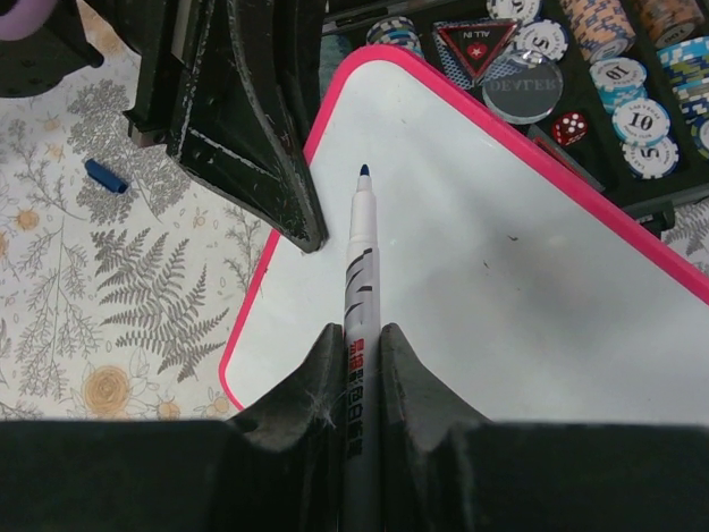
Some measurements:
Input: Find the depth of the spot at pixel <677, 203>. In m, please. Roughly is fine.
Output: 0.36 m
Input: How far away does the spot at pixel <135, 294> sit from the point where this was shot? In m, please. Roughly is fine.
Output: 0.42 m
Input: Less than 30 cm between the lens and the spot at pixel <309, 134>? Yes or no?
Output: yes
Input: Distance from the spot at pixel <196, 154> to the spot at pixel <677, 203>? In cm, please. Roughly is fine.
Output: 34 cm
